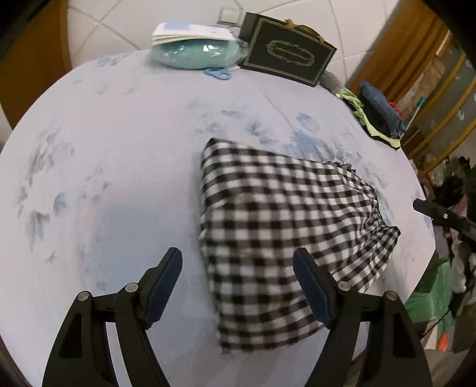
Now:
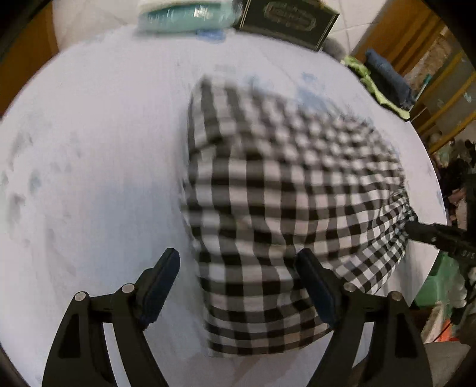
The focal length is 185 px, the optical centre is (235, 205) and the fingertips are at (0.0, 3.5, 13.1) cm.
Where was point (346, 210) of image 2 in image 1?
[325, 236]
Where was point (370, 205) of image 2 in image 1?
[345, 230]
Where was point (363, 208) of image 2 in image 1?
[339, 233]
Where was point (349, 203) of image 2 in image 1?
[326, 231]
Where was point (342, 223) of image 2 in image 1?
[323, 247]
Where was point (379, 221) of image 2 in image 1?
[358, 241]
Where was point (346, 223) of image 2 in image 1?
[326, 246]
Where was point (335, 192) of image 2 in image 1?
[314, 225]
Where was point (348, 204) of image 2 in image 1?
[326, 232]
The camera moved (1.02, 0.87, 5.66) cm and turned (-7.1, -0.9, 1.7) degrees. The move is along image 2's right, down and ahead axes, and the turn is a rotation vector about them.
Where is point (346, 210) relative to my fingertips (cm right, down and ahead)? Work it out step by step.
Match in image 1: (325, 236)
Lens distortion: too large to triangulate
Estimated depth ≈ 13.9 cm
Right of the camera ≈ 9.6 cm
Down from the camera ≈ 0.4 cm
Offset = (right, down, depth) - fingertips = (9.6, 0.4, 13.9) - (0.0, 3.5, 13.1) = (9.6, -3.1, 0.8) cm
Between the fingers? no
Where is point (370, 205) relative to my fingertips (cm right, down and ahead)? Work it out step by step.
Match in image 1: (345, 230)
Lens distortion: too large to triangulate
Estimated depth ≈ 14.5 cm
Right of the camera ≈ 13.1 cm
Down from the camera ≈ 0.0 cm
Offset = (right, down, depth) - fingertips = (13.1, 0.0, 14.5) - (0.0, 3.5, 13.1) = (13.1, -3.5, 1.4) cm
Between the fingers? no
